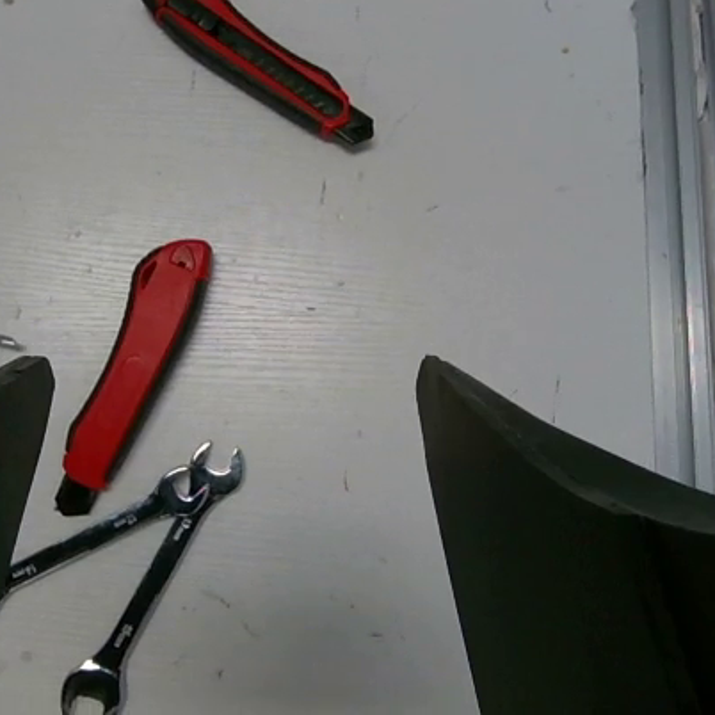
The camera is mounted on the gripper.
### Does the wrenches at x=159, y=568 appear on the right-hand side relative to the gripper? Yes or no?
no

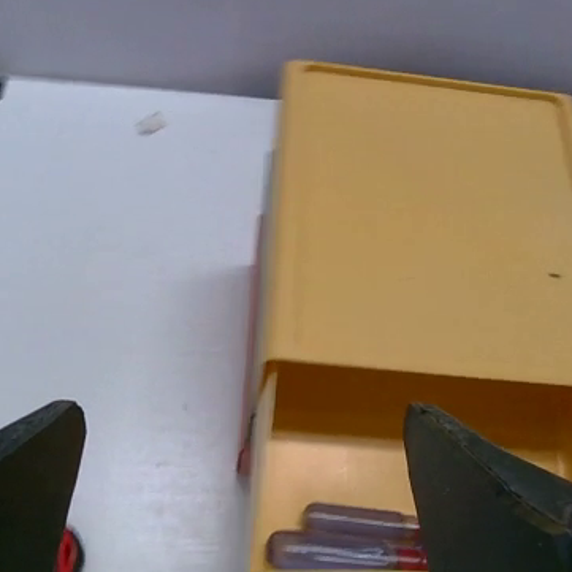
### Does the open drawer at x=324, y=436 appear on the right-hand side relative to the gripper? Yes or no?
yes

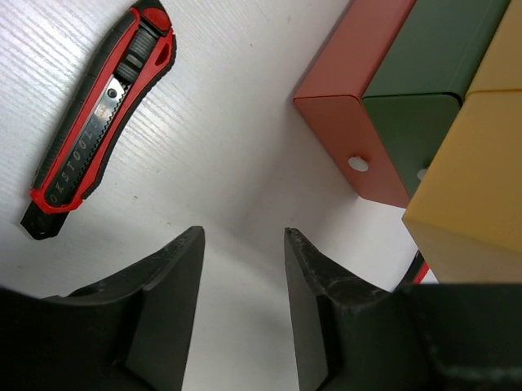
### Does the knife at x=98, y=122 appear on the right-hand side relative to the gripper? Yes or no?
no

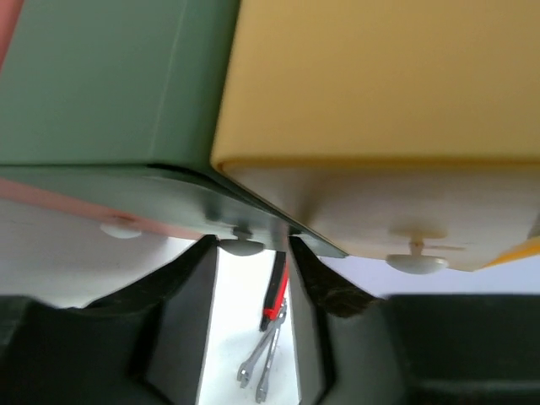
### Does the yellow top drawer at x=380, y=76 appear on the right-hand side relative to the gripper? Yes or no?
yes

